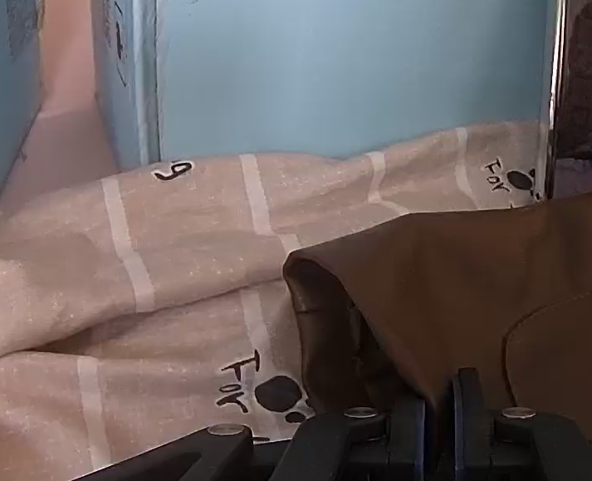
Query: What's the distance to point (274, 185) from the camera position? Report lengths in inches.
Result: 8.2 in
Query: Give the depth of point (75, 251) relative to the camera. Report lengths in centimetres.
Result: 17.7 cm
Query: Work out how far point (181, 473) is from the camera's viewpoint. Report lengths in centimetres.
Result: 8.6 cm
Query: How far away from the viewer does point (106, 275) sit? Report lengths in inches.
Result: 6.7 in
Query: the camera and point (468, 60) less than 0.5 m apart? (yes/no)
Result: yes
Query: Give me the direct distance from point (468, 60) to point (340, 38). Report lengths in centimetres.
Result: 5.8 cm
